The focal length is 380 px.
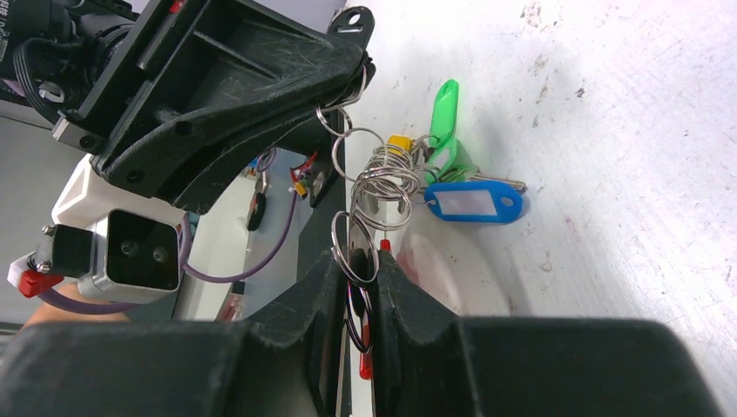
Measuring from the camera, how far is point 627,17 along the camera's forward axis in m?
0.140

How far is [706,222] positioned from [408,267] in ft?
0.503

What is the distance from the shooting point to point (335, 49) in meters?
0.148

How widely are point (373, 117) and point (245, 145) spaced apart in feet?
0.669

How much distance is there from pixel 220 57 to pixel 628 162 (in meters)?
0.171

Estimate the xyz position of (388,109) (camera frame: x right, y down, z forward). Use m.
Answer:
(0.020, -0.087, 0.335)

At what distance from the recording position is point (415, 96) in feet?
0.949

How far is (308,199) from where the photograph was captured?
50.2cm

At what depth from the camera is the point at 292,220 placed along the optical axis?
55.5cm

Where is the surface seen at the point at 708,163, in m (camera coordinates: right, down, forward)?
(0.097, -0.012, 0.105)

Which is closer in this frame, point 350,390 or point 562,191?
point 562,191

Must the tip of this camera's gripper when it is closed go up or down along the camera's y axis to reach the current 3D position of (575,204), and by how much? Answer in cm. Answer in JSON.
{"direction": "up", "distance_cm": 1.9}

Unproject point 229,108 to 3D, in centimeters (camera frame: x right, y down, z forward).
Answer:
(-5.6, -4.1, 15.5)

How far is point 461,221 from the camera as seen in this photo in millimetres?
185

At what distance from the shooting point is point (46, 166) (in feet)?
7.844

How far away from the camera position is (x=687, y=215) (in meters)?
0.107

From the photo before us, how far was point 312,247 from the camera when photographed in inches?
16.81

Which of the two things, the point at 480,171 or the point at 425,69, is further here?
the point at 425,69

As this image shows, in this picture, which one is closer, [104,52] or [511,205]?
[511,205]

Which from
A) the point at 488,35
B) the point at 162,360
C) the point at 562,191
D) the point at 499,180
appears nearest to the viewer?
the point at 162,360

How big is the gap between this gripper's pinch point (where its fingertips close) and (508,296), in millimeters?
67

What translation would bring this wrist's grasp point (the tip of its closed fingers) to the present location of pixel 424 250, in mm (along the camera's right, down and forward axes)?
(38, 7, 76)

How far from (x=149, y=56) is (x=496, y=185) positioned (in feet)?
0.524

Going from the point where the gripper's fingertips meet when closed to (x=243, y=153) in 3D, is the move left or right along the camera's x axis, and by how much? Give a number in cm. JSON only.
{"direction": "left", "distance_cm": 5.7}

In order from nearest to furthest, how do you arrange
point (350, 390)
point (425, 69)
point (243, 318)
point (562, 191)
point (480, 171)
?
1. point (562, 191)
2. point (480, 171)
3. point (350, 390)
4. point (425, 69)
5. point (243, 318)

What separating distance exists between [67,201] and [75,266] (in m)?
0.034
